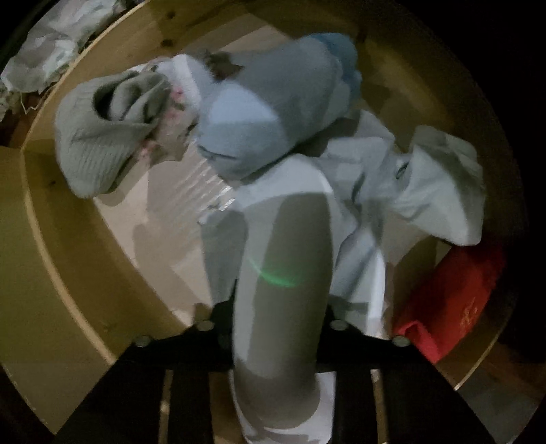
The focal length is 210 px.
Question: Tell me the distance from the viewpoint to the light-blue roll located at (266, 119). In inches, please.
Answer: approximately 3.2 inches

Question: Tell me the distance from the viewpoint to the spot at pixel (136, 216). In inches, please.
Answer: approximately 5.0 inches

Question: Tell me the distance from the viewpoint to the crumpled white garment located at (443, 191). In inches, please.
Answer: approximately 3.5 inches

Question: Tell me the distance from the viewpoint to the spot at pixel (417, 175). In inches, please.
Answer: approximately 3.5 inches

